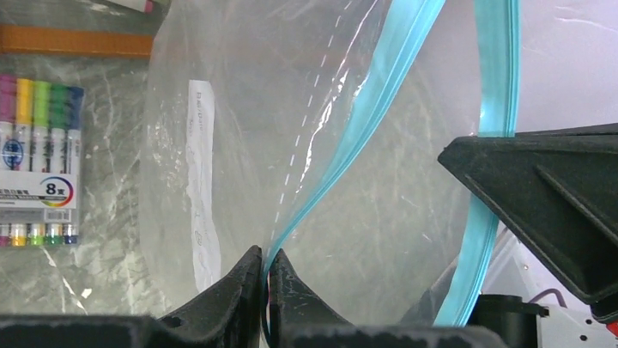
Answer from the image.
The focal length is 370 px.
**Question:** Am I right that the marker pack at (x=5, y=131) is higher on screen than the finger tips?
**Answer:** Yes.

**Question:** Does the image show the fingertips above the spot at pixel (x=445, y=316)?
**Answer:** Yes.

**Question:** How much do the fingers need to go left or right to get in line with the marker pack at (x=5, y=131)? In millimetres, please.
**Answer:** Left: 216 mm.

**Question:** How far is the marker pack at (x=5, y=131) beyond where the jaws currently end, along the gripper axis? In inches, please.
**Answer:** 5.9 in.

